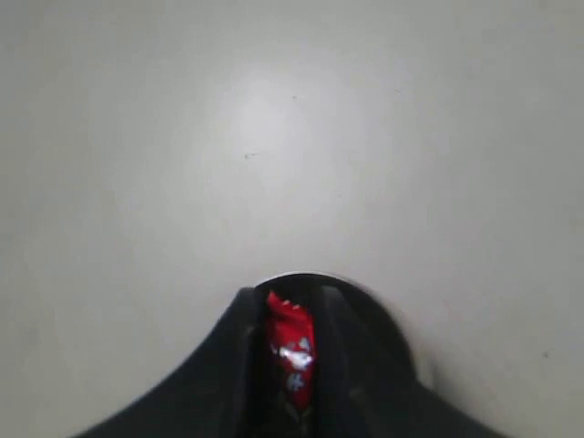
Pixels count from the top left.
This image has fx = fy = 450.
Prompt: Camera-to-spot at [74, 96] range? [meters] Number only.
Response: 0.311

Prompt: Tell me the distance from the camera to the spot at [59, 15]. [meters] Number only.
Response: 0.347

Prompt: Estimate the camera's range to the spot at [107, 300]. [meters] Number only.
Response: 0.248

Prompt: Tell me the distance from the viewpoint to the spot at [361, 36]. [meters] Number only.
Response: 0.260

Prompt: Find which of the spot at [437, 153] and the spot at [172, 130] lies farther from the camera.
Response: spot at [172, 130]

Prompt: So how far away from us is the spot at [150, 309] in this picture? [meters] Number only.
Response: 0.239

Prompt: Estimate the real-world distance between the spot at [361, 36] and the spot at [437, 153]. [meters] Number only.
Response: 0.086

